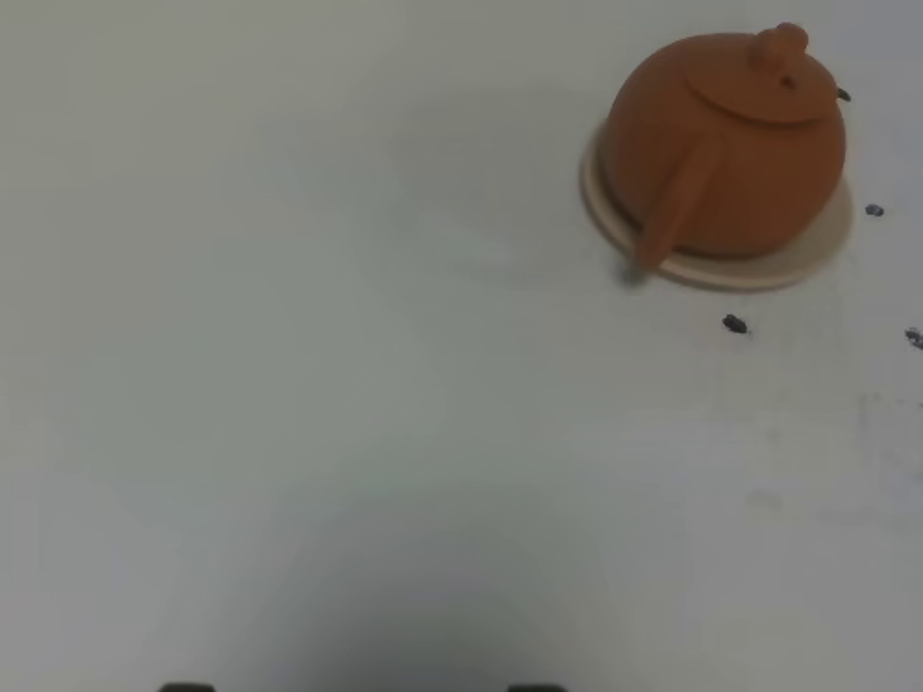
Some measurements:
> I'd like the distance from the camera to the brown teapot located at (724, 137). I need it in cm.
41.2 centimetres.
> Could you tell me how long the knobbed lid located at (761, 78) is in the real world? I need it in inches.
2.0 inches.
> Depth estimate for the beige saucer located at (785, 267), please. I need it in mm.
455 millimetres.
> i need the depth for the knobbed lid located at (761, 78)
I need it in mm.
412 millimetres.
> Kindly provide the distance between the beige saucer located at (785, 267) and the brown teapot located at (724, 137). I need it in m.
0.071 metres.
